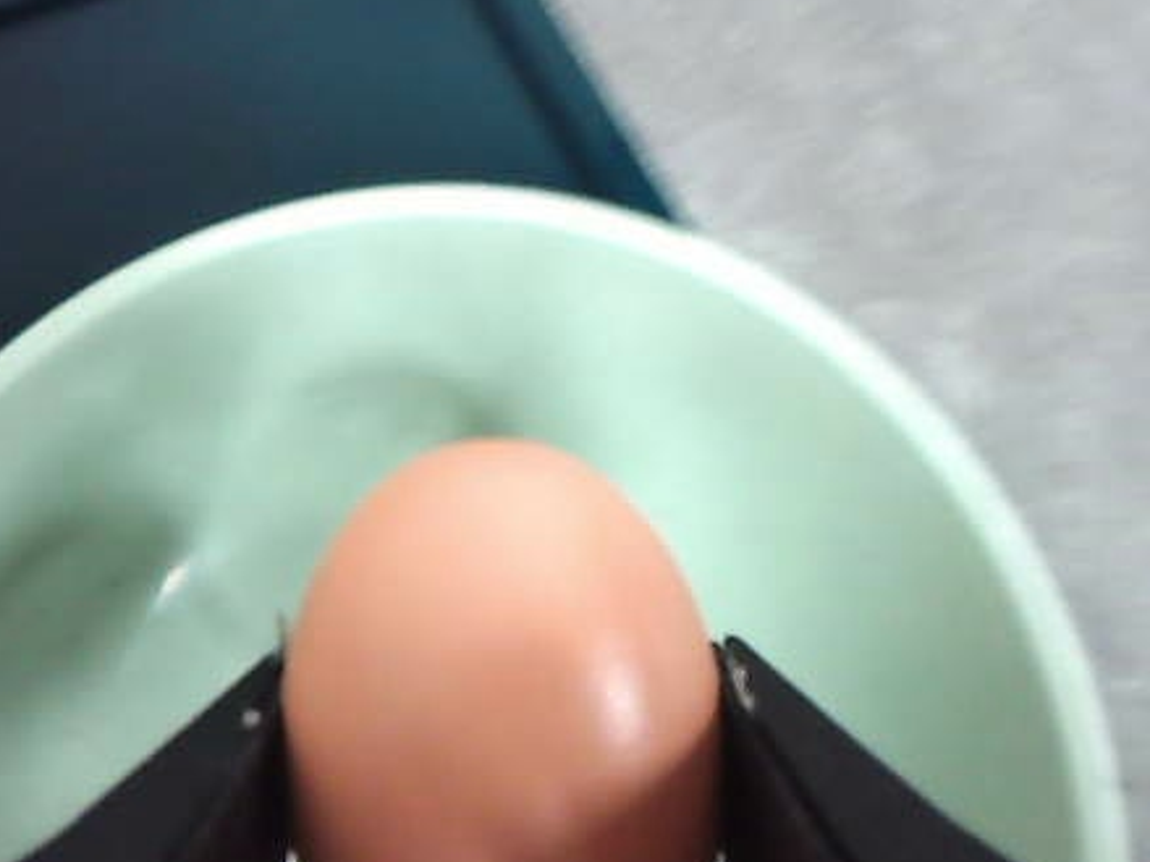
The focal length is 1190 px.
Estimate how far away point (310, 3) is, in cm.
20.0
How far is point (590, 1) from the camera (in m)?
0.221
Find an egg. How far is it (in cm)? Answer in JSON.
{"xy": [501, 724], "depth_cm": 9.8}
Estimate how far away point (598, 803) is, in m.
0.097
